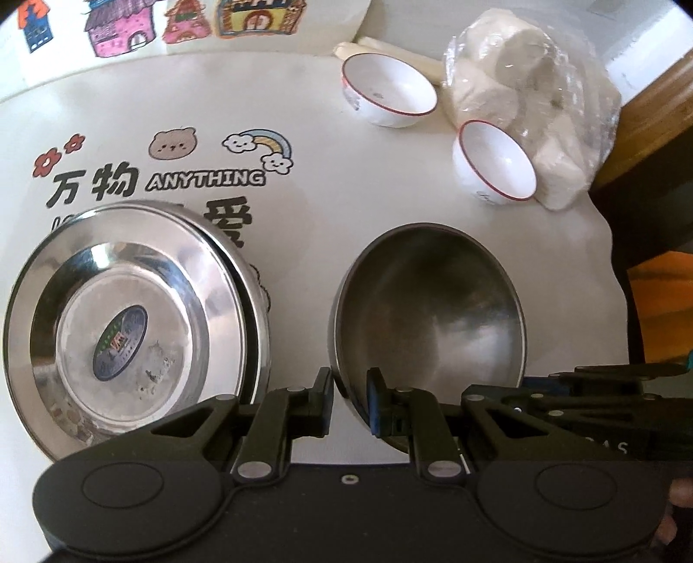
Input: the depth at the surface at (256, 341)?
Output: approximately 14.7 centimeters
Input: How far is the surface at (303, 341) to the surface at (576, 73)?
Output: approximately 32.0 centimeters
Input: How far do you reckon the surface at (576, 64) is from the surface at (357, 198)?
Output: approximately 24.7 centimeters
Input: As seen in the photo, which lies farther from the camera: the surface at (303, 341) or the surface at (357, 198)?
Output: the surface at (357, 198)
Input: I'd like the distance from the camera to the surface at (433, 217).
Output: approximately 24.2 centimeters
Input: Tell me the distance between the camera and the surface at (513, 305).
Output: approximately 18.2 centimeters
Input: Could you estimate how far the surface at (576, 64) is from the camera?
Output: approximately 17.8 centimeters
